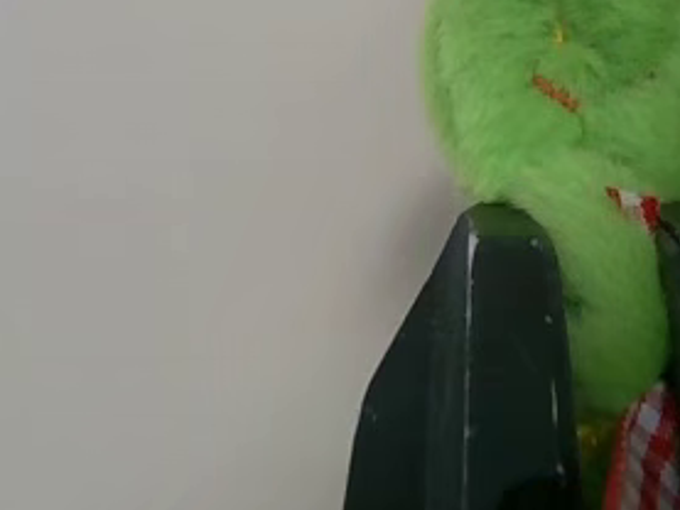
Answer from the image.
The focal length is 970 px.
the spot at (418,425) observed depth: 7.0 centimeters
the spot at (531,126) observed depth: 9.5 centimeters
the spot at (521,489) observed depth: 6.2 centimeters
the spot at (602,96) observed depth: 9.4 centimeters
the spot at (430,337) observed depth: 7.8 centimeters
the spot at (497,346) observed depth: 7.0 centimeters
